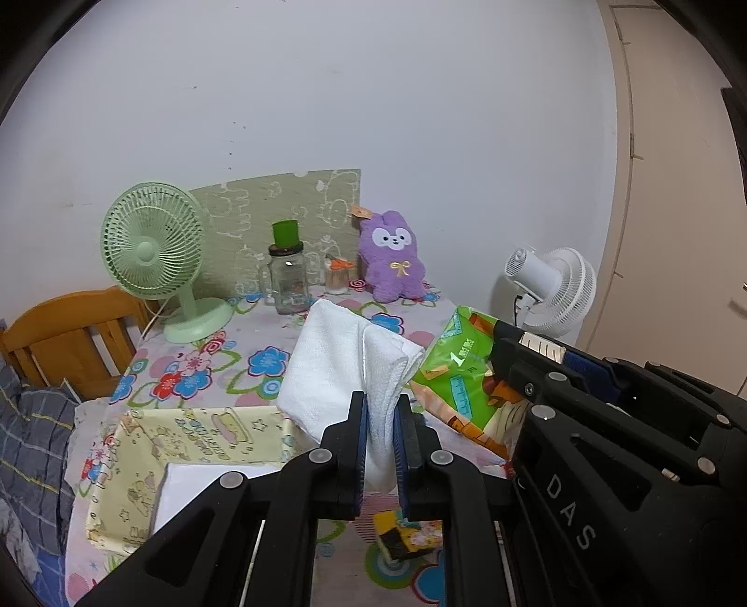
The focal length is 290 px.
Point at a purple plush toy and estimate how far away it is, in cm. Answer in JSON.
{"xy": [387, 245], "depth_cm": 61.2}
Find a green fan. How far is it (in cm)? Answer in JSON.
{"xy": [151, 230], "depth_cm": 33.6}
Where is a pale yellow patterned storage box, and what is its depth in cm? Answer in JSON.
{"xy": [151, 439], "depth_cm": 23.2}
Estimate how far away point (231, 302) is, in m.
0.635
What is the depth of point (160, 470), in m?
0.230
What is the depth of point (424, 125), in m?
0.579
